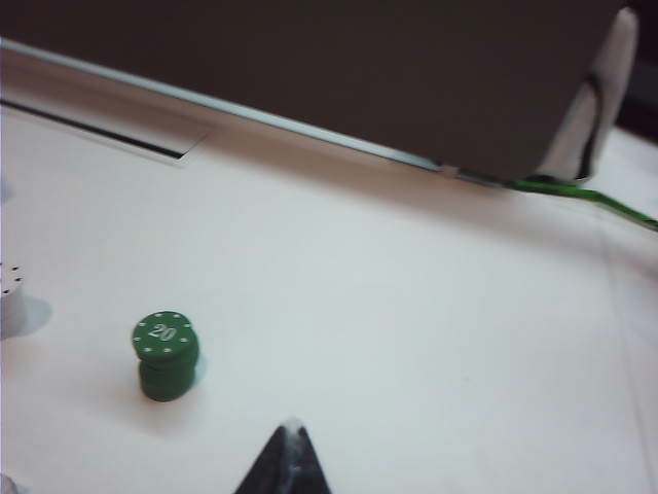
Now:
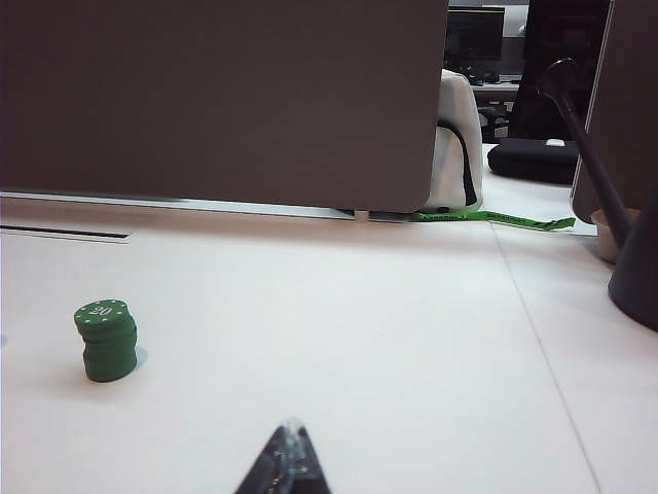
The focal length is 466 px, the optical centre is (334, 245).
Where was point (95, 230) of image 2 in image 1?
[145, 137]
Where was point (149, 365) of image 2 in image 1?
[208, 380]
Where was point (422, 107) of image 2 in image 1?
[568, 62]
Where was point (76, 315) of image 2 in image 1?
[135, 336]
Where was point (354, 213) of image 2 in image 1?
[441, 165]
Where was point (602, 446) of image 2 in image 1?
out of view
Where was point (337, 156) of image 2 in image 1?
[440, 99]
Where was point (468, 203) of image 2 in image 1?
[578, 176]
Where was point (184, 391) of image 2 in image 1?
[247, 431]
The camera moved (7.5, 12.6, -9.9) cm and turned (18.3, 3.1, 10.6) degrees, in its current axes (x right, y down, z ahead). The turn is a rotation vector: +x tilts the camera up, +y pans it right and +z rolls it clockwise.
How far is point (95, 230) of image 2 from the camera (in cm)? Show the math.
Same point in image 1: (145, 137)
Lens distortion: small
Without the rotation = (145, 137) rotated by (-18.3, -3.1, -10.6) degrees = (114, 326)
Parallax in y = 326 − 230 = 96 px
Pixels from centre = 326 − 245 = 81 px
Depth = (focal length × move down − pixels from centre × move ahead) / parallax = (466 × 12.6 − 81 × (-9.9)) / 96 = (5871.6 − (-801.9)) / 96 = 6673.5 / 96 = 69.5 cm
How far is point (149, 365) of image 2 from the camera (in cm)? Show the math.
Same point in image 1: (208, 380)
Lens distortion: small
Without the rotation = (208, 380) rotated by (-18.3, -3.1, -10.6) degrees = (204, 598)
Parallax in y = 598 − 365 = 233 px
Pixels from centre = 598 − 245 = 353 px
Depth = (focal length × move down − pixels from centre × move ahead) / parallax = (466 × 12.6 − 353 × (-9.9)) / 233 = (5871.6 − (-3494.7)) / 233 = 9366.3 / 233 = 40.2 cm
